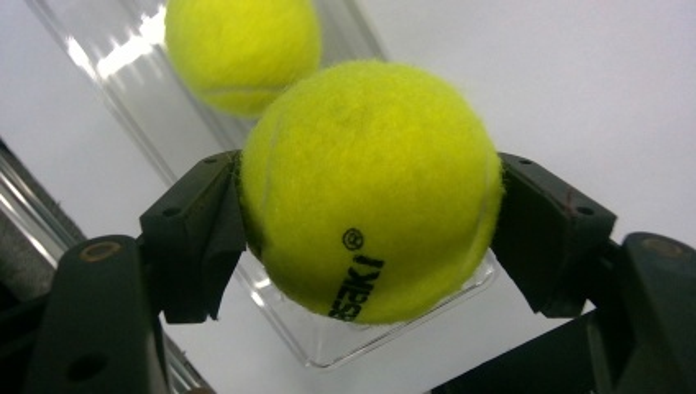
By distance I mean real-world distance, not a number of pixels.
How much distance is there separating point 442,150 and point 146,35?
193mm

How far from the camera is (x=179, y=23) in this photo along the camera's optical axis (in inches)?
5.49

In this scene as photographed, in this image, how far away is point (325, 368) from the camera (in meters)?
0.250

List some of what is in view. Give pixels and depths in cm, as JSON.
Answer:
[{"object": "ball", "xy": [370, 192], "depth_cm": 7.4}]

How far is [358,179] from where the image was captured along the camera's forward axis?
7.4 centimetres

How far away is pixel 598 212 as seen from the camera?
75 millimetres

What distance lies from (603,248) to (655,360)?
30mm

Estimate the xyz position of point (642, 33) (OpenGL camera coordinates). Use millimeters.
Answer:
(168, 93, -202)

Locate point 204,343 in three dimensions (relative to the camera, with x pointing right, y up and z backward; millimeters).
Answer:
(-99, -101, -244)

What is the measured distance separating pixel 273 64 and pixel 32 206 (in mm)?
187

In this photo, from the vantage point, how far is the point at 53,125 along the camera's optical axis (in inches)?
8.05

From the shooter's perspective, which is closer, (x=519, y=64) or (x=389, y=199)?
(x=389, y=199)

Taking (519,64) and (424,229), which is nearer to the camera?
(424,229)

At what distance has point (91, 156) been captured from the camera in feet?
0.687

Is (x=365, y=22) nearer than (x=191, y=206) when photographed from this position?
No

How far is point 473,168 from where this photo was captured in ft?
0.267

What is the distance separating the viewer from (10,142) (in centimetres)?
20.7

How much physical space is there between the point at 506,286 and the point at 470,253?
17.7 centimetres
